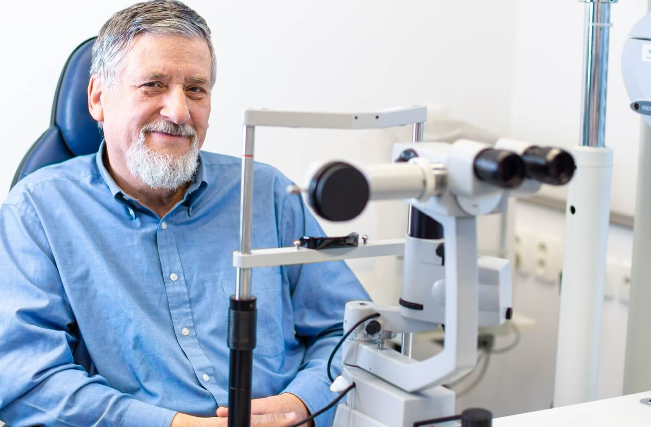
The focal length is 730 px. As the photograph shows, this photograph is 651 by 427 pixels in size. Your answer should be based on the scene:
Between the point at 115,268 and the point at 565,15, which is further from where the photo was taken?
the point at 565,15

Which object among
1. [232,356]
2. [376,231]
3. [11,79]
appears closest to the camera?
[232,356]

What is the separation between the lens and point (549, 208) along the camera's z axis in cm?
228

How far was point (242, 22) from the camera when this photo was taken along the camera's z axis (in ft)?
6.40

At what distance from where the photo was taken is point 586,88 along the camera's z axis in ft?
4.46

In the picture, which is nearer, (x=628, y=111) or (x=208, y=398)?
(x=208, y=398)

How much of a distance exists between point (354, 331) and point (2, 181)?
1.19 meters

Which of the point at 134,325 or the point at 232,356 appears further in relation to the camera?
the point at 134,325

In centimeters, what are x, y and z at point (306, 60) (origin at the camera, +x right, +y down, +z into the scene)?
(-5, -43, 205)

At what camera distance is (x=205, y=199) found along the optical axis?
1.48 m

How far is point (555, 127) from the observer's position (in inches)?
88.7

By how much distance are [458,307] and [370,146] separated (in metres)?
1.28

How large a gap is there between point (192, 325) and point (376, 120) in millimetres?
624

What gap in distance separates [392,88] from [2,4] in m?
1.08

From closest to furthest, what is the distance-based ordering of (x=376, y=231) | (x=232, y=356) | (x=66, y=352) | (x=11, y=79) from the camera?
(x=232, y=356)
(x=66, y=352)
(x=11, y=79)
(x=376, y=231)

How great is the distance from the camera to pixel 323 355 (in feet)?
4.66

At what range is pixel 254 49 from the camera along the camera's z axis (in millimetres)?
1979

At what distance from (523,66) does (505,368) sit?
101cm

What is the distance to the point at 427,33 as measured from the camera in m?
2.23

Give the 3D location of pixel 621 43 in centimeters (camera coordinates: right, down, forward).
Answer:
(79, -45, 196)

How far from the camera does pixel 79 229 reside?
1346 mm

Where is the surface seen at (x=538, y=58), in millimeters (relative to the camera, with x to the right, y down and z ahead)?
(674, -490, 2324)

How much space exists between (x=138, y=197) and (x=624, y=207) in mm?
1307
